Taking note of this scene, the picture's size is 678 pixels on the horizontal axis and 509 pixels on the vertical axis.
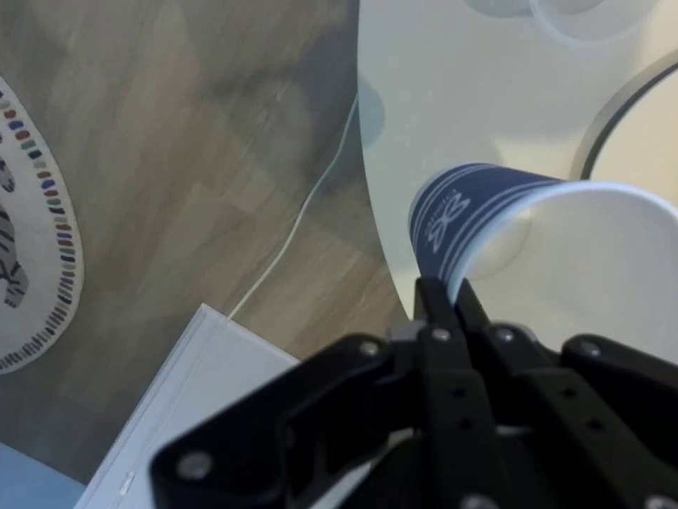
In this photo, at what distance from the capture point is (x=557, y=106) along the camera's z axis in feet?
1.169

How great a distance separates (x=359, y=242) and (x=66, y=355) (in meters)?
1.103

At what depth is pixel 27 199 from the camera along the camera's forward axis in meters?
1.408

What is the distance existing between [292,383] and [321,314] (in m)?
1.345

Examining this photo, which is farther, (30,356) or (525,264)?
(30,356)

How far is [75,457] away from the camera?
2.023m

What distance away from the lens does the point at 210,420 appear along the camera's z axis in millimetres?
97

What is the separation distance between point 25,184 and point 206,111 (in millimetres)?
572

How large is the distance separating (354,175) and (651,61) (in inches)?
35.72

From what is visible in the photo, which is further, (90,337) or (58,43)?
(90,337)

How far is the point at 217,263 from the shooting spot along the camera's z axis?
1426 mm

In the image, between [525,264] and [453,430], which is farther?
[525,264]

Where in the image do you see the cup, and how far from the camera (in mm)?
(568, 266), 228 mm

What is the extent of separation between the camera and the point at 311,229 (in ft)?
4.316

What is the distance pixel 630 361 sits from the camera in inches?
4.47

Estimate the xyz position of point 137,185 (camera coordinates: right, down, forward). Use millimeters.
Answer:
(-519, -178, 1345)

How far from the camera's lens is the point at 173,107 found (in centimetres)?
121.7

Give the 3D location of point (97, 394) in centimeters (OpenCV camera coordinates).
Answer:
(-83.5, 48.4, 180.7)
